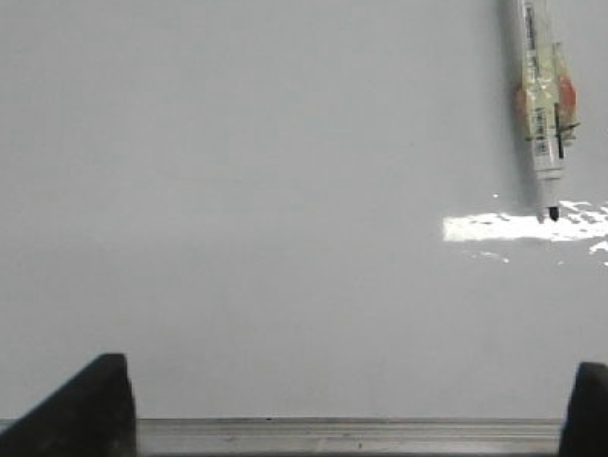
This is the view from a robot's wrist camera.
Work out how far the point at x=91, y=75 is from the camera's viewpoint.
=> 41.5cm
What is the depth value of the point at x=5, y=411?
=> 41.4cm
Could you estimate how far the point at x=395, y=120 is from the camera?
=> 39.5cm
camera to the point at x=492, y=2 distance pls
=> 39.1cm
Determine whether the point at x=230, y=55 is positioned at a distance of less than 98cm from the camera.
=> Yes
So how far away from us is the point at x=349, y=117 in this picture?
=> 39.7cm
